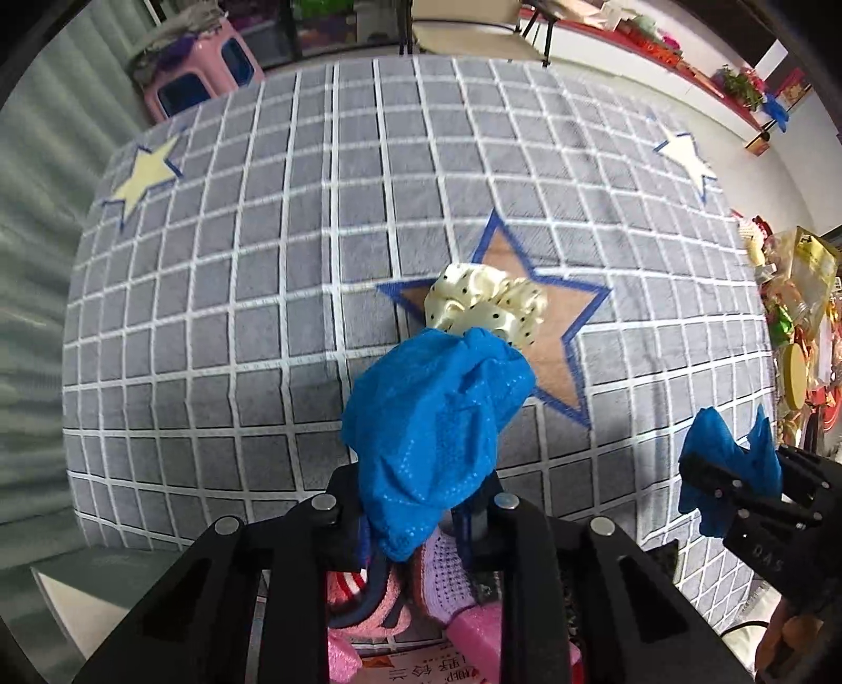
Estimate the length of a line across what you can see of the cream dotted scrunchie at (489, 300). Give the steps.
True size ≈ 6.4 cm
Edges: (429, 289), (542, 318)
Apparent size = sqrt((542 - 429)^2 + (318 - 289)^2) = 117 px
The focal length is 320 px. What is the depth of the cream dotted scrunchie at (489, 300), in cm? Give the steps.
Depth = focal length * true size / apparent size = 320 * 6.4 / 117 = 17.5 cm
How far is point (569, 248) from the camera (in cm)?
19.9
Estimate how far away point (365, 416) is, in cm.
8.4
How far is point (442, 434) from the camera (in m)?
0.08
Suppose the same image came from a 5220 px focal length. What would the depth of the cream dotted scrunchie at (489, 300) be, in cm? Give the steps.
Depth = focal length * true size / apparent size = 5220 * 6.4 / 117 = 285.5 cm
